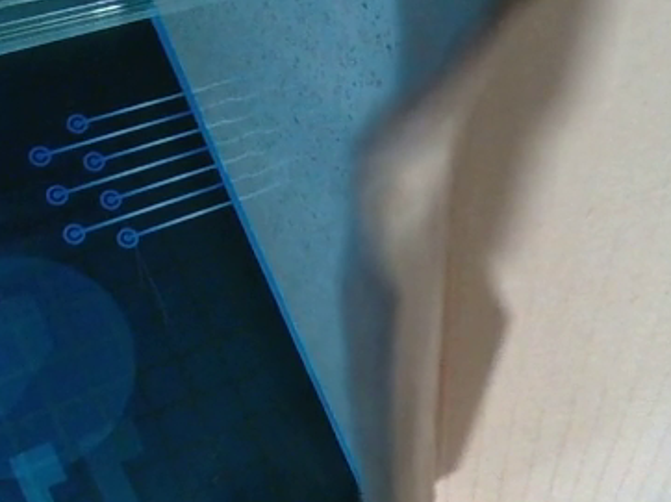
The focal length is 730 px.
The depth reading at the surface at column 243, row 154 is 544 mm.
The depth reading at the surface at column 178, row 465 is 623 mm.
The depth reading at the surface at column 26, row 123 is 662 mm.
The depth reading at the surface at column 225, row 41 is 480 mm.
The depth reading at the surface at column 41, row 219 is 646 mm.
